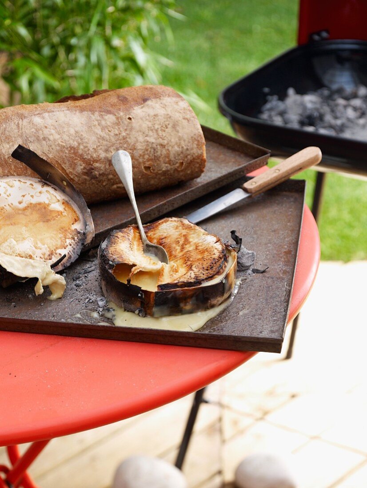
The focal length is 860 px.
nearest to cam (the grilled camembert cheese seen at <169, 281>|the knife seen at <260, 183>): the grilled camembert cheese
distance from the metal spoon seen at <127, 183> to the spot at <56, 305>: 15 centimetres
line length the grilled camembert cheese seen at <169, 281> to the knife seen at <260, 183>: 20 centimetres
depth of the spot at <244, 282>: 74 centimetres
